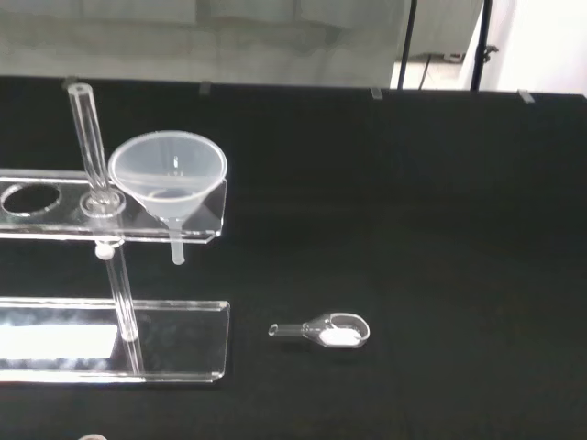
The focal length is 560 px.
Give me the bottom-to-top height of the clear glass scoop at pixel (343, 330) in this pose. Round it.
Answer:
2 cm.
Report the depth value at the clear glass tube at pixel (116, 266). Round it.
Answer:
51 cm.
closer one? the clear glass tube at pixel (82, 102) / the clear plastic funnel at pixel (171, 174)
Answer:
The clear glass tube.
